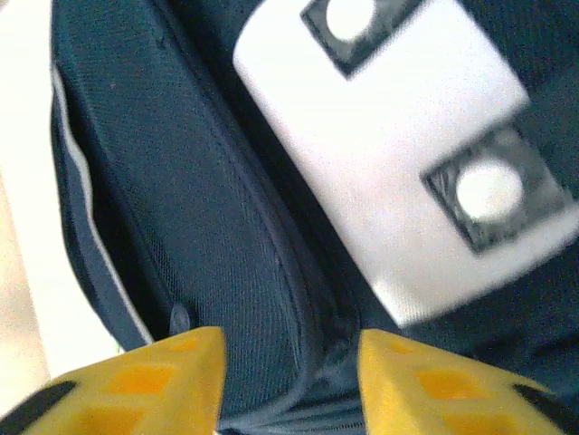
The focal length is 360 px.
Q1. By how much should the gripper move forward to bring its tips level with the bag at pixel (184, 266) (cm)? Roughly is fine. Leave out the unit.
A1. 7

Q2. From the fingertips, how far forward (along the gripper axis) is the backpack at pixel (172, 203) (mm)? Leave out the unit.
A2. 77

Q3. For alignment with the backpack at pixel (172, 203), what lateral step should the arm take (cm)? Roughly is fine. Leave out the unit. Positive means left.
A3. +5

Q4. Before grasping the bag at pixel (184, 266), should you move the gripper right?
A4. No.

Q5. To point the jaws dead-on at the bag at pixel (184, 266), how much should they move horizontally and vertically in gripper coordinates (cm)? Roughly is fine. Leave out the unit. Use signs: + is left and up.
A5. (+5, -2)

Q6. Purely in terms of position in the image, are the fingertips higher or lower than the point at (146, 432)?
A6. Higher.

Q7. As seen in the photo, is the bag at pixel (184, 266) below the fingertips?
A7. No.

